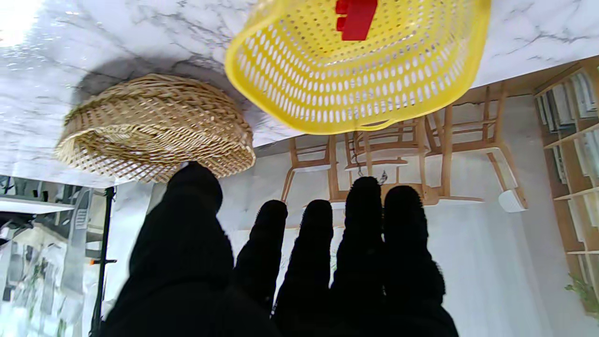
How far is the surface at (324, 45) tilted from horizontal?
5°.
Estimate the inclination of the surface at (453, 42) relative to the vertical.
9°.
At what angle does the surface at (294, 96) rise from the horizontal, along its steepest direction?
67°.
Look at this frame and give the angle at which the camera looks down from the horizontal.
16°.
